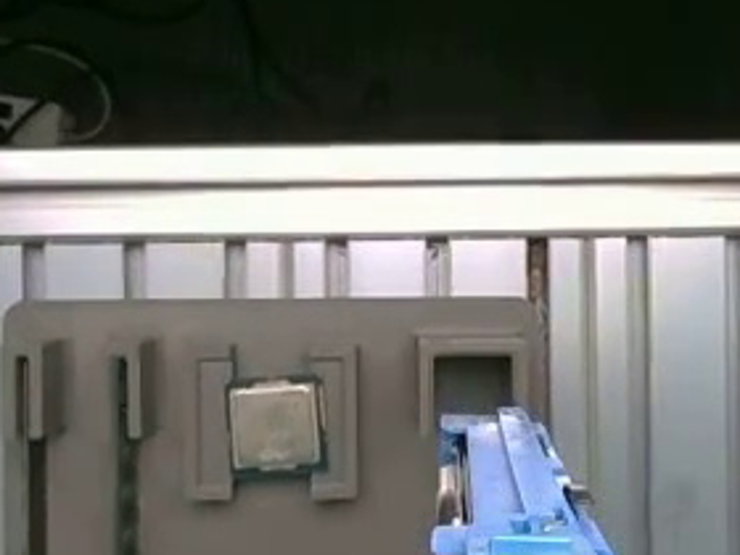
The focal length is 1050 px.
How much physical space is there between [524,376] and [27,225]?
8.06 inches

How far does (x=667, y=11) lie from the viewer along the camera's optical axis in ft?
4.087

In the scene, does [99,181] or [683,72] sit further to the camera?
[683,72]

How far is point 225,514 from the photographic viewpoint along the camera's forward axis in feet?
1.355

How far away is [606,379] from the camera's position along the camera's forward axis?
415 mm

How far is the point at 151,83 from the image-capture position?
4.165 feet

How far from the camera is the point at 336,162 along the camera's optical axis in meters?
0.417

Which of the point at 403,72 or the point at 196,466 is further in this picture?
the point at 403,72

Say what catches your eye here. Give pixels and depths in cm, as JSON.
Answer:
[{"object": "disk", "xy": [508, 514], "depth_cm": 16.4}, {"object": "square chip", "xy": [276, 429], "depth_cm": 40.1}]

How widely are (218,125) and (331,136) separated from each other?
0.136m

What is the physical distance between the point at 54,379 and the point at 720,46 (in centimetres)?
105.5

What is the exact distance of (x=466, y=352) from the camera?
38.1cm

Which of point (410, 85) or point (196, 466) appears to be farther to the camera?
point (410, 85)

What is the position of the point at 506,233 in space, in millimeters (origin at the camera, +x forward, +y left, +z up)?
(416, -55, 18)

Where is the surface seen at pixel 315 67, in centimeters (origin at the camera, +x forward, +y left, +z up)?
(126.0, 6.4, 25.3)

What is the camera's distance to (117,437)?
39.4 centimetres

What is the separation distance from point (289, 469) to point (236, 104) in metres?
0.917

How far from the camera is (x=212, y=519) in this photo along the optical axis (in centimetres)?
41.3
